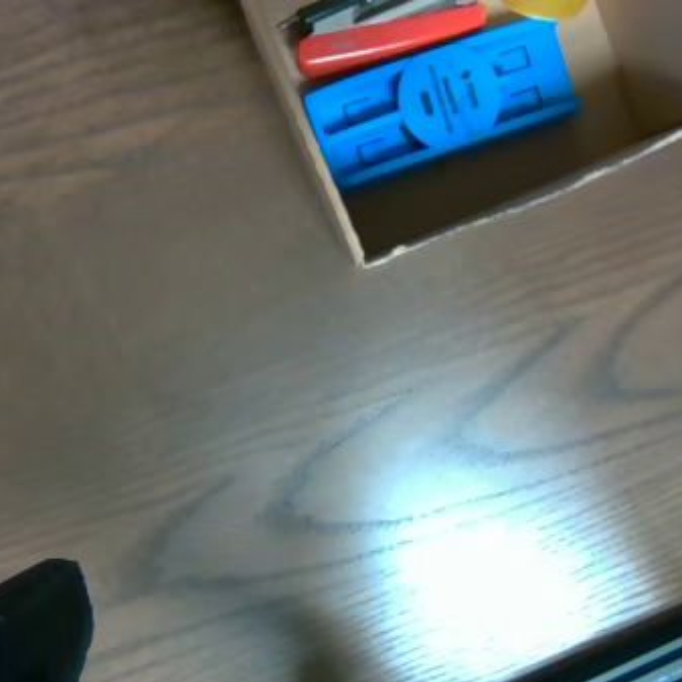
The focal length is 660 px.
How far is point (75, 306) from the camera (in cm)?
36.4
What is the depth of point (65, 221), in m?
0.358
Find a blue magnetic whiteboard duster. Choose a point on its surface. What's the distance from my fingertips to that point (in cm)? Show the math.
Where the fingertips would meet: pixel (378, 597), depth ≈ 9.5 cm
Blue magnetic whiteboard duster: pixel (464, 94), depth ≈ 34.0 cm
Forward = object depth − fingertip depth = 34.0 − 9.5 = 24.5 cm
Right of the fingertips ≈ 4.2 cm
Down from the fingertips ≈ -17.4 cm
Distance = √(forward² + right² + down²) = √(24.5² + 4.2² + (-17.4)²) = 30.3 cm
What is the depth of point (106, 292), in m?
0.365
